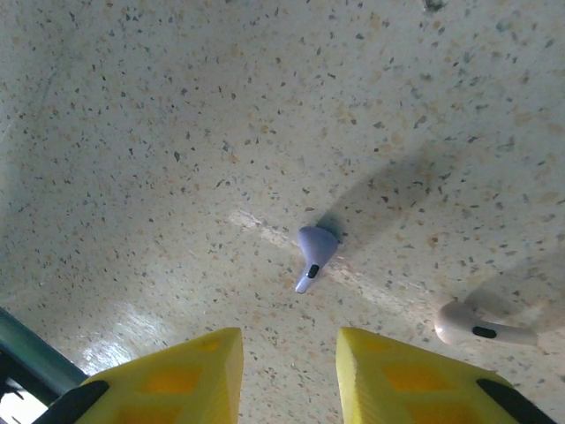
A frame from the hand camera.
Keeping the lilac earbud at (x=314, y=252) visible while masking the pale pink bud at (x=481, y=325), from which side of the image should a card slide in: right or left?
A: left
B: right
B: right
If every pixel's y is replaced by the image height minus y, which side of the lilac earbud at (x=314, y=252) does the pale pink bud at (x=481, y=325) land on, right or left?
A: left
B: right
B: right
